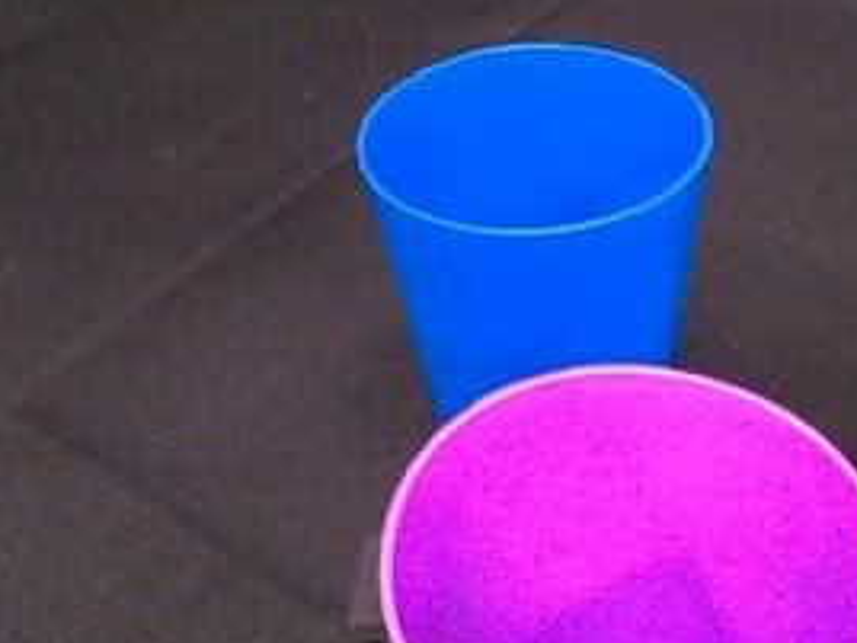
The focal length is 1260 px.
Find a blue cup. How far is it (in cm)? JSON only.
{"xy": [529, 167], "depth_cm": 26.5}
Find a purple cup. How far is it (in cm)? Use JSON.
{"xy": [644, 577], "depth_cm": 18.3}
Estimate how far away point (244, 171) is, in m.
0.37
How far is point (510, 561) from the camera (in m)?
0.18
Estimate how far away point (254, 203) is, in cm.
35.6
